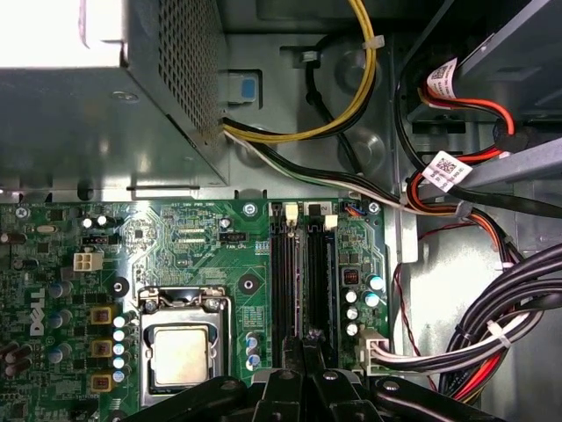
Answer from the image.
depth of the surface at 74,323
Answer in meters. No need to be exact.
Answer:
0.20 m
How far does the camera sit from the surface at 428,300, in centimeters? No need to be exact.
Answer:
22 cm
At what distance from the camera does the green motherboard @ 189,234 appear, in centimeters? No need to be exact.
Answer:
20 cm
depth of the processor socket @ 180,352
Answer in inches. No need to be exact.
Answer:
8 in
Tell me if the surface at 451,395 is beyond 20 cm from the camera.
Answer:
No
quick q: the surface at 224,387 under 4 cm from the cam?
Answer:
No
